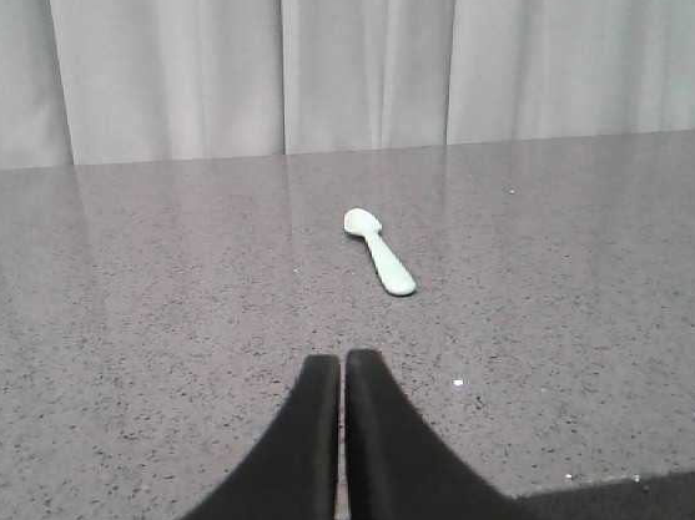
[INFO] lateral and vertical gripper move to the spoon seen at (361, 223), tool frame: 1.0 in right, 4.6 in down
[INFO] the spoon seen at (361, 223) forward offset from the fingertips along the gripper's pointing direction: 16.3 in
